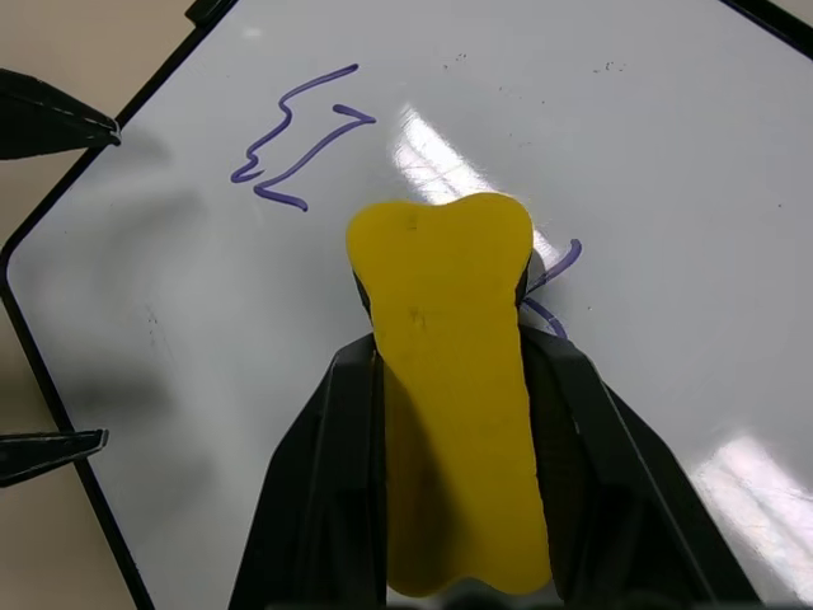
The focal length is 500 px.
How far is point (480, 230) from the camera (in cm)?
9.3
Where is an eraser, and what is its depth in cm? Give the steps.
Pixel: (451, 381)
Opposite edges: (437, 204), (458, 579)
Size in the image = sqrt((458 - 437)^2 + (579 - 204)^2) = 376 px
True size ≈ 6.5 cm
Depth = focal length * true size / size in the image = 500 * 6.5 / 376 = 8.6 cm
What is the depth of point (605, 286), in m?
0.11
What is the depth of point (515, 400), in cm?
8.3
